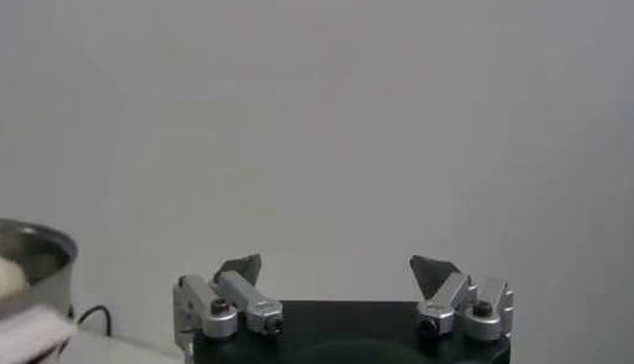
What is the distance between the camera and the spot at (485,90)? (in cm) 49.3 centimeters.
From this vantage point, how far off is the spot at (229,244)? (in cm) 59.4 centimeters.
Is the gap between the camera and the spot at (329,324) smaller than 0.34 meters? Yes.
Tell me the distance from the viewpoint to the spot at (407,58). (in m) 0.509 meters.
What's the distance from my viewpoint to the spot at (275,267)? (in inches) 22.9 inches.
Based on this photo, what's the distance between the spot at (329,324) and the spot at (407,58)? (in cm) 43.1 centimeters.
